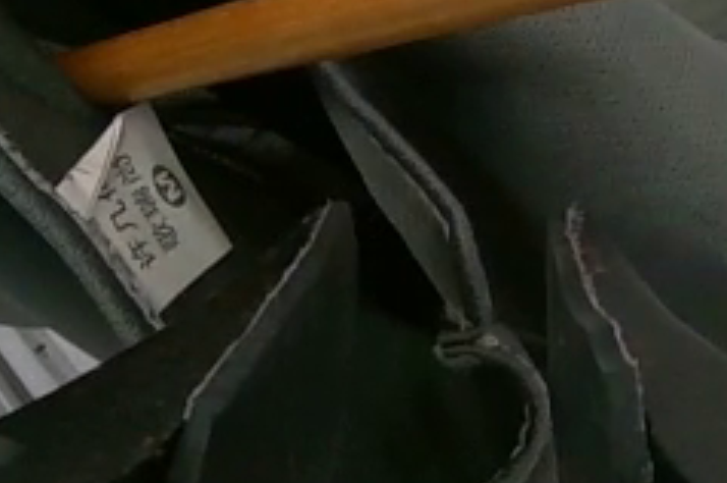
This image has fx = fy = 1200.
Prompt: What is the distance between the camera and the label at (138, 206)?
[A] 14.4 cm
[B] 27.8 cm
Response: [A] 14.4 cm

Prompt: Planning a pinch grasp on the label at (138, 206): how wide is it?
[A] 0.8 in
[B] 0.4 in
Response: [A] 0.8 in

